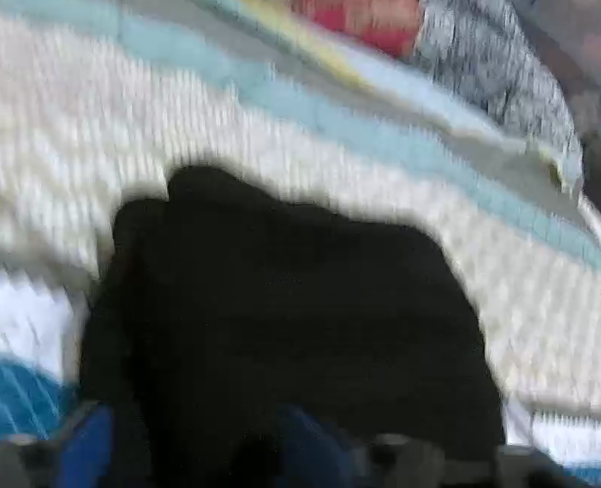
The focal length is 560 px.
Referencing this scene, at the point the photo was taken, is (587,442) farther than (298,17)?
No

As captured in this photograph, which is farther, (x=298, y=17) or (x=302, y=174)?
(x=298, y=17)

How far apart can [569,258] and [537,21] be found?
899 millimetres

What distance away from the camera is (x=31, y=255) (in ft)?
0.779

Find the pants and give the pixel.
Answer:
[291,309]

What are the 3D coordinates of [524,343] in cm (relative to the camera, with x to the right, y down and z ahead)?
(21.1, 8.7, 49.2)

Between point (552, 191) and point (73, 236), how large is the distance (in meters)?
0.870

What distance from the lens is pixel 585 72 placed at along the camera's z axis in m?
1.201

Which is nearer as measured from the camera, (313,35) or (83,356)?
(83,356)

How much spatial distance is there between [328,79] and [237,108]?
8.01 inches

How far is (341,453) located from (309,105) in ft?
1.613

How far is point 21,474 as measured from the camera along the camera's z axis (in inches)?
3.04

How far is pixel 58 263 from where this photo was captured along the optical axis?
0.245 metres

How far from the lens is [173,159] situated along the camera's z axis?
0.364 metres

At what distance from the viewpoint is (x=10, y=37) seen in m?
0.356

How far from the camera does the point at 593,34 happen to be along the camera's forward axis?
121.7 centimetres

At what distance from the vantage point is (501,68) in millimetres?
945

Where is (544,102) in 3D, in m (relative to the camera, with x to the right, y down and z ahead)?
(0.476, -0.273, 0.995)
